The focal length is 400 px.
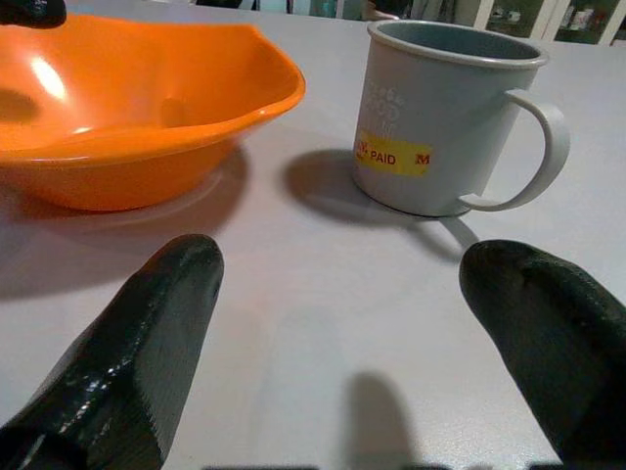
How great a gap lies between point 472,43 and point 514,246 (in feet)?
0.548

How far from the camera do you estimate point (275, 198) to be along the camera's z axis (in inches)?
7.97

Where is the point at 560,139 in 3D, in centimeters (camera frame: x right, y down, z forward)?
(9.5, -3.5, 15.1)

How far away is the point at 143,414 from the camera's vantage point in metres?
0.061

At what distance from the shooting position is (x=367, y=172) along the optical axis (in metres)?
0.204

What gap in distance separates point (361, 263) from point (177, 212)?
88mm

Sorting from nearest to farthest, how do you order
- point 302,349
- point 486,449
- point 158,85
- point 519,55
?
1. point 486,449
2. point 302,349
3. point 519,55
4. point 158,85

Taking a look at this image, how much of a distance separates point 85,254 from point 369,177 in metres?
0.134

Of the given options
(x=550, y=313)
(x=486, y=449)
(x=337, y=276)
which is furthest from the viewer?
(x=337, y=276)

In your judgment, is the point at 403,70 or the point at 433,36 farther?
the point at 433,36

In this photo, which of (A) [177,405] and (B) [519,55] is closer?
(A) [177,405]

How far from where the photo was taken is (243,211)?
190 mm

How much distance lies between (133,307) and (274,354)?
70 millimetres

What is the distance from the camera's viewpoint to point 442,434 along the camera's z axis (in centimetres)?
11.3

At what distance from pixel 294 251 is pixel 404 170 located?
0.216ft

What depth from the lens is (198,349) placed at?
87mm

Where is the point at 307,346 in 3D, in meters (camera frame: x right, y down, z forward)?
(-0.002, 0.039, 0.133)

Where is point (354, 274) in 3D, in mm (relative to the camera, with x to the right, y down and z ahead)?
(17, 18, 163)

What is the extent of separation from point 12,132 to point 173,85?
0.304 feet

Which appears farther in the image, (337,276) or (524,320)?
(337,276)

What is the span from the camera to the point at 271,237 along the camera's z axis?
0.580ft

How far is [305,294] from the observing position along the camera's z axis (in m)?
0.151

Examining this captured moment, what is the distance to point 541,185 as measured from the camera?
15.7cm
